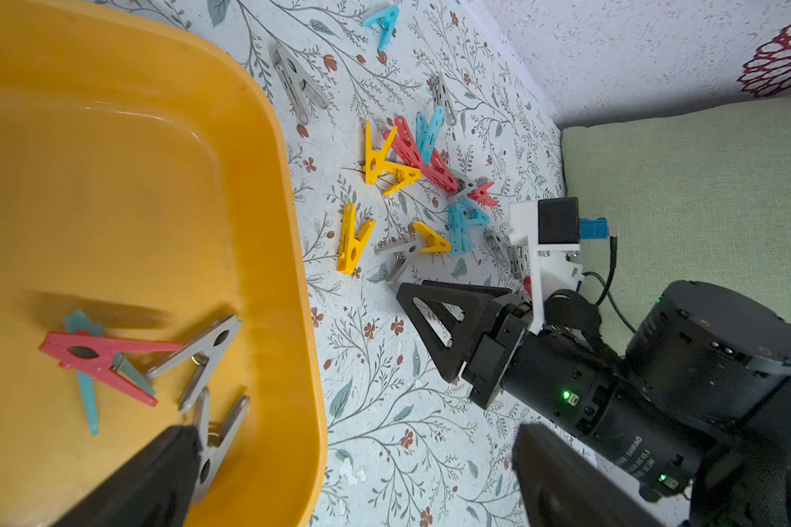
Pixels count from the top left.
Estimate how far the storage box at pixel x=55, y=181 sits to the left or right of the gripper tips. Report lengths in inches.
Answer:
Left 5.9 in
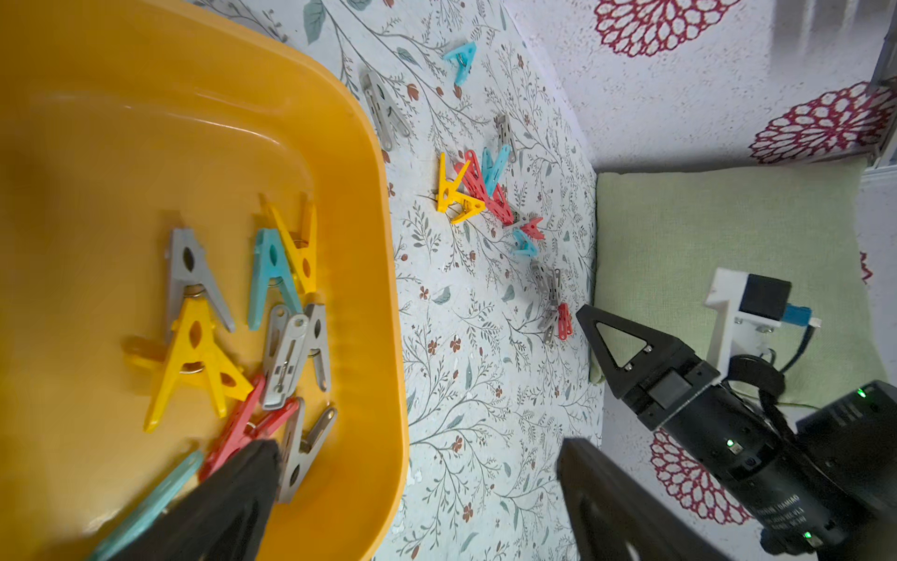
Estimate how far the storage box at pixel x=146, y=146 sits to the left or right of the gripper tips. Report lengths in inches.
Answer:
Left 5.1 in
